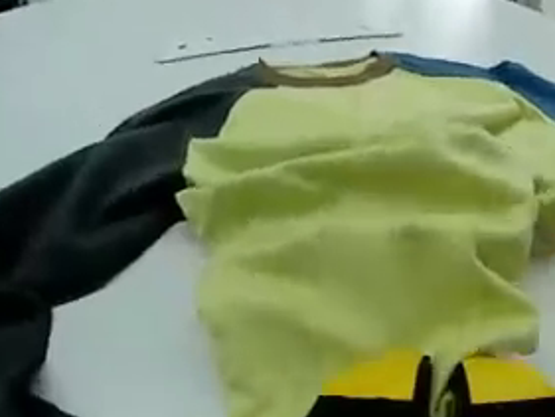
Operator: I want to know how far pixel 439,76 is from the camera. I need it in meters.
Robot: I'd estimate 0.346 m.
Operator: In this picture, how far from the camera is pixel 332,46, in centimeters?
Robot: Maybe 42.2 cm.
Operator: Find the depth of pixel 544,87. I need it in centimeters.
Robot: The depth is 32.3 cm.
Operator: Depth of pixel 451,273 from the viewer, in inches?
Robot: 5.4 in from the camera.
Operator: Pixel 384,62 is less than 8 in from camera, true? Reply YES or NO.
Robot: NO
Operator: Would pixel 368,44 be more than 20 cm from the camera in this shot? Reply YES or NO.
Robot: YES
